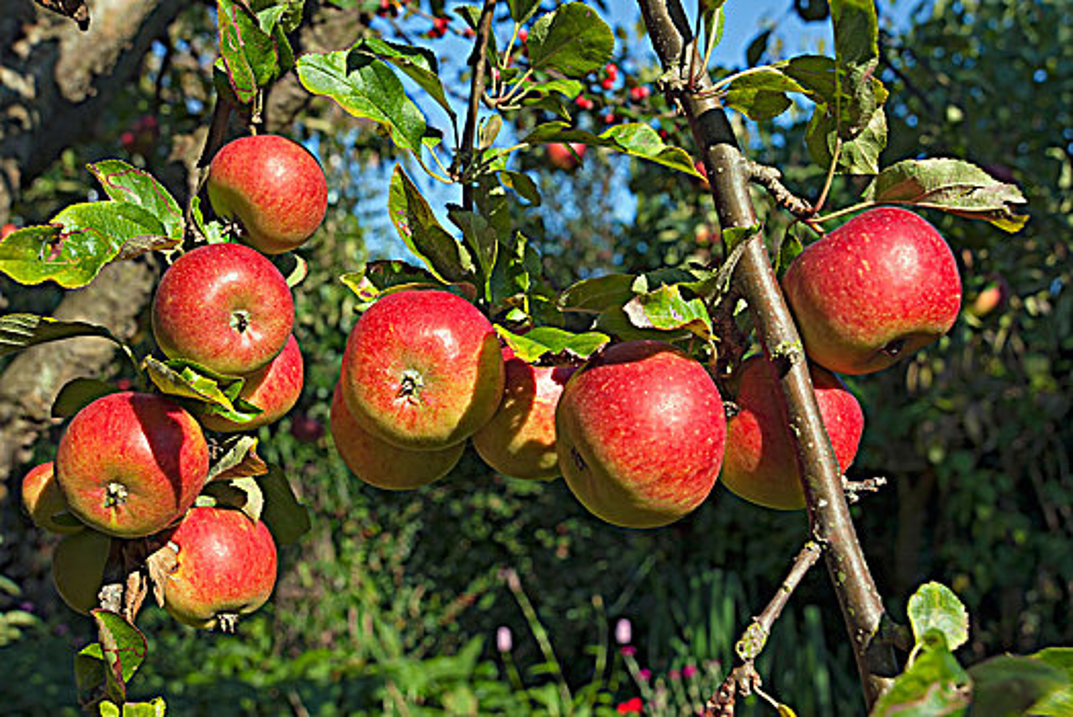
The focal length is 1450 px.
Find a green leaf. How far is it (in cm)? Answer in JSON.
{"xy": [621, 142], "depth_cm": 61.0}
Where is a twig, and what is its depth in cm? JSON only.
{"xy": [779, 189], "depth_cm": 61.5}
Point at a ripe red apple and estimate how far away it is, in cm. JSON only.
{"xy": [639, 435], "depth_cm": 60.8}
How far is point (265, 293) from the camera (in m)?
0.640
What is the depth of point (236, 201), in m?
0.670
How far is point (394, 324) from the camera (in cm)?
63.5
